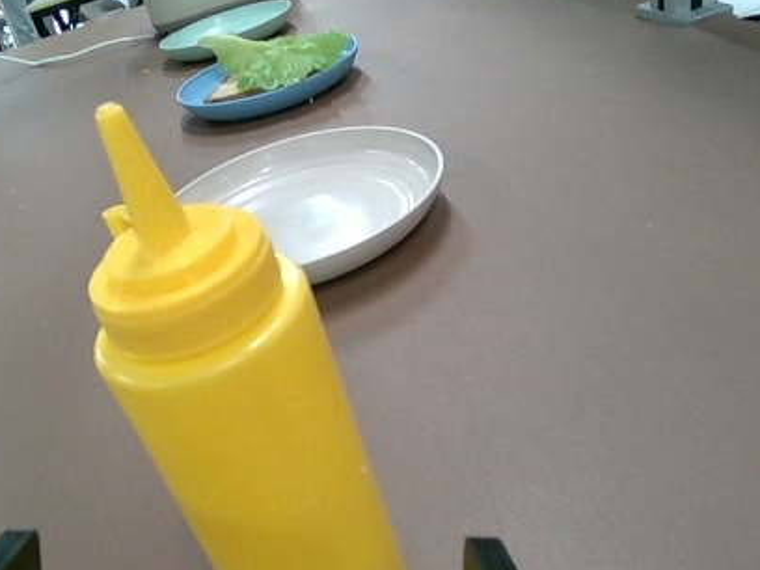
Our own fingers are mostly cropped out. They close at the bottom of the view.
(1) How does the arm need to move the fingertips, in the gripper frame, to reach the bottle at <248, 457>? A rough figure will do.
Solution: Left by 1 mm, up by 28 mm, back by 14 mm.
